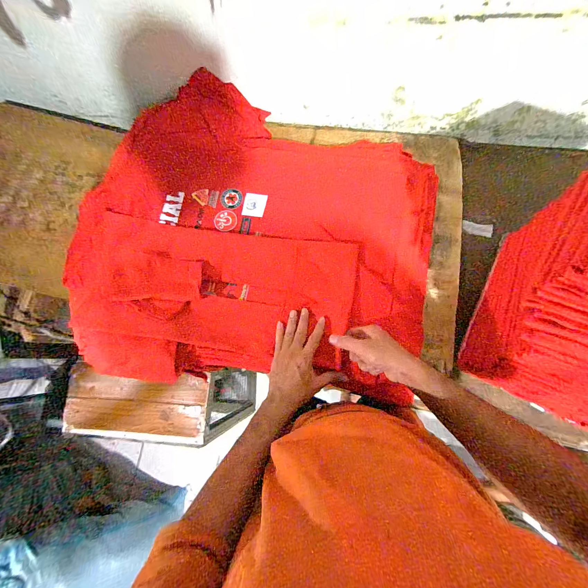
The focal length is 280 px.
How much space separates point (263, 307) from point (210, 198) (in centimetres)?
29.1

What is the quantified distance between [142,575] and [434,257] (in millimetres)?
656

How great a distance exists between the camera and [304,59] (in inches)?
23.35

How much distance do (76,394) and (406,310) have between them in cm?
99.7

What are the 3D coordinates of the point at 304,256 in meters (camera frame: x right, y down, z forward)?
(0.022, -0.079, 0.584)

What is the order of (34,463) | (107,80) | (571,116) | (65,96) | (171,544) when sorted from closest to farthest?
(171,544) < (571,116) < (107,80) < (65,96) < (34,463)

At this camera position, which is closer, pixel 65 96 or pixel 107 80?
pixel 107 80

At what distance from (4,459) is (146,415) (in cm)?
72.1

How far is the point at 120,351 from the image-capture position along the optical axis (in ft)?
1.81

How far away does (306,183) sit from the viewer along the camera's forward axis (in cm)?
63.3

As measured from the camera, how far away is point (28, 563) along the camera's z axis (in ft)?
2.67

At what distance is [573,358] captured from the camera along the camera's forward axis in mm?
350

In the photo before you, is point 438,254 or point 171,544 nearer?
point 171,544

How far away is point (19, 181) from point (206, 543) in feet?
2.95

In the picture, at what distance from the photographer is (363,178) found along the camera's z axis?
2.050 ft

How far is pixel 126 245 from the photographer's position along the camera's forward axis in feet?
2.00

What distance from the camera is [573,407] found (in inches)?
16.85

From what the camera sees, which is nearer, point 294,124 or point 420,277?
point 420,277

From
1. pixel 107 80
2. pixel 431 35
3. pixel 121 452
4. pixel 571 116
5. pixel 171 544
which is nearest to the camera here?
pixel 171 544

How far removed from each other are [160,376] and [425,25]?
31.54 inches

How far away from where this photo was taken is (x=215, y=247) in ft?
2.01

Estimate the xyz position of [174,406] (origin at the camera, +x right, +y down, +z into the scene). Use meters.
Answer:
(-0.363, 0.341, 0.839)

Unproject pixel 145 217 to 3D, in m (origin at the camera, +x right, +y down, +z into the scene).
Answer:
(-0.335, -0.174, 0.628)
